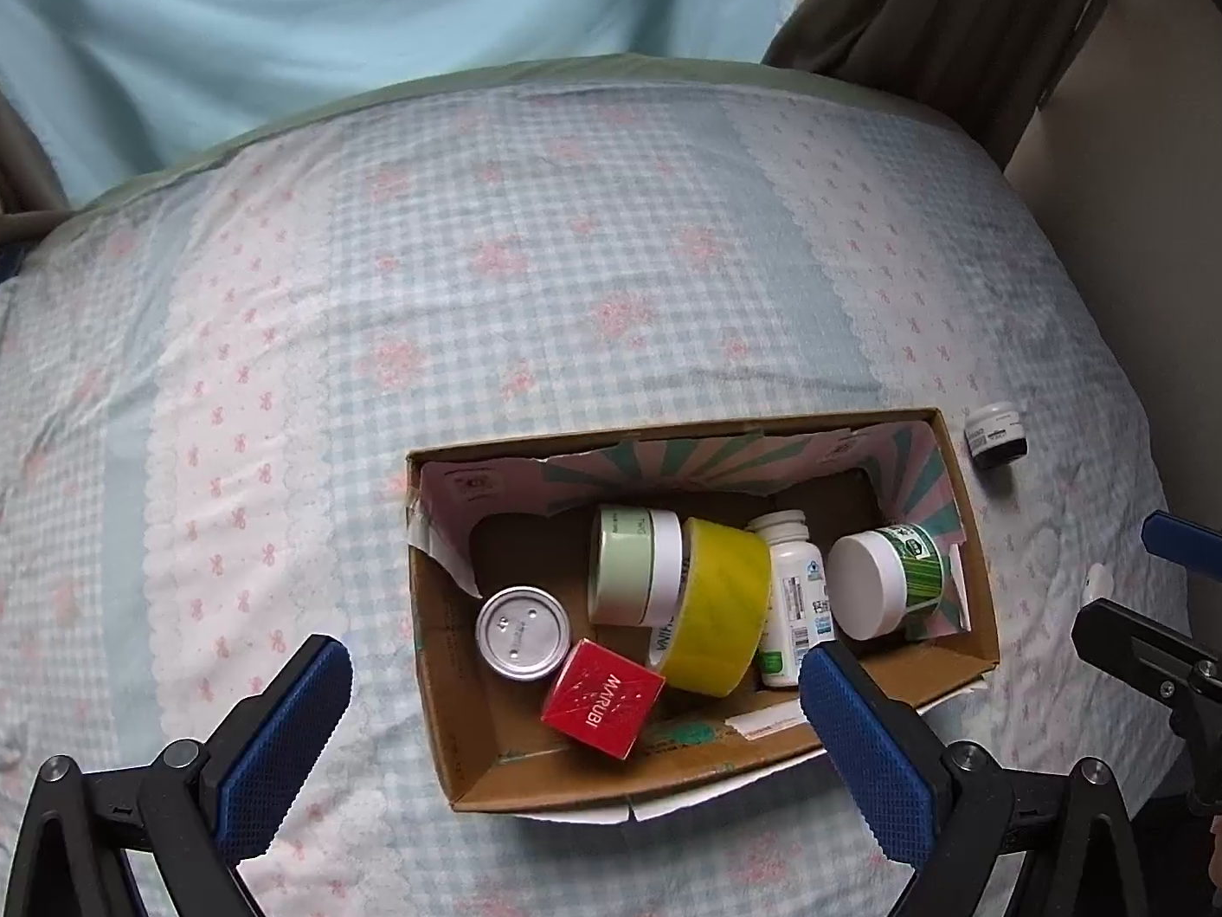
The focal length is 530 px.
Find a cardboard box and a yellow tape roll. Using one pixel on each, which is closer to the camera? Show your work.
Cardboard box: pixel (498, 760), depth ≈ 27.7 cm
Yellow tape roll: pixel (704, 655), depth ≈ 24.6 cm
Comparison: 24.6 < 27.7
Closer: yellow tape roll
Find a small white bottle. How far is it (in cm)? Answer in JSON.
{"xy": [800, 611], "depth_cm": 28.7}
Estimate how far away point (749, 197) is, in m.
0.433
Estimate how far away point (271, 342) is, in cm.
37.1
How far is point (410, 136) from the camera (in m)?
0.440
